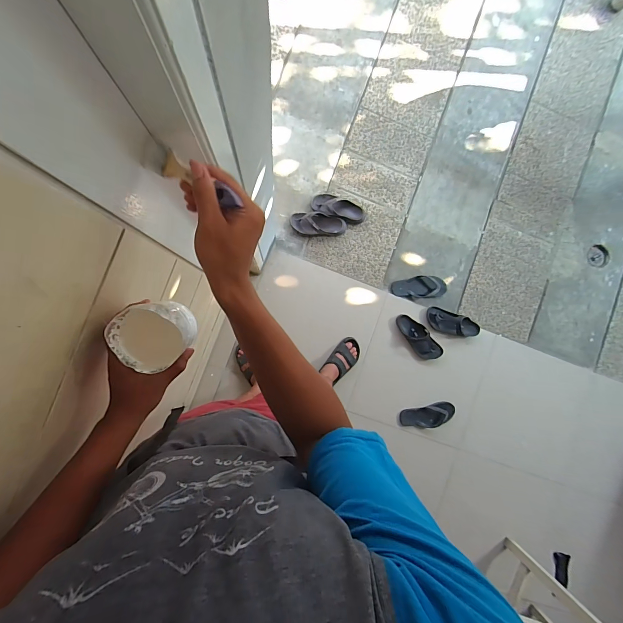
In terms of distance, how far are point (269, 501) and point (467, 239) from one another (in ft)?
5.592

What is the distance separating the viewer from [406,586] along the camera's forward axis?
216 millimetres

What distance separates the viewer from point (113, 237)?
398 mm

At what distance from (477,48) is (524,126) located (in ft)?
1.636

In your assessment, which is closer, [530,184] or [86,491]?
[86,491]

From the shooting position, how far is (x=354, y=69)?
1.619m

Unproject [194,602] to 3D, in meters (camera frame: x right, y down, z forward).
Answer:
(-0.071, 0.178, 0.198)

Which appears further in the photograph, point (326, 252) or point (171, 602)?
point (326, 252)

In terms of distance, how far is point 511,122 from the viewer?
1717mm

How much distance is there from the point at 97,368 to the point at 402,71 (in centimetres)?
192.2

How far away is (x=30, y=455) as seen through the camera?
401 millimetres

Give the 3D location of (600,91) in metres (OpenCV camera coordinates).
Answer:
(1.599, -1.220, 1.795)

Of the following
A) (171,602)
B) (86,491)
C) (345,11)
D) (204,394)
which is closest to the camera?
(171,602)

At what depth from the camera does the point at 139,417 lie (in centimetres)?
43.8

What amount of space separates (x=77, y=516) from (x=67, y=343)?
0.206 meters

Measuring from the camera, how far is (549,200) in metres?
1.721

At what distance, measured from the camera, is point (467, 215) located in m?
1.656

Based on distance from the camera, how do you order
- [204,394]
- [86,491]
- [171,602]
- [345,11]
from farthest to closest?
[345,11] > [204,394] > [86,491] > [171,602]

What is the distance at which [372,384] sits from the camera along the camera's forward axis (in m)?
1.588

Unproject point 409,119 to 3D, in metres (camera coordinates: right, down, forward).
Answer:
(0.501, -0.977, 1.652)

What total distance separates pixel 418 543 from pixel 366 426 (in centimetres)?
137.9

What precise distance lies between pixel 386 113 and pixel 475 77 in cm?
53.8

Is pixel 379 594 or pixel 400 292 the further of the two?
pixel 400 292
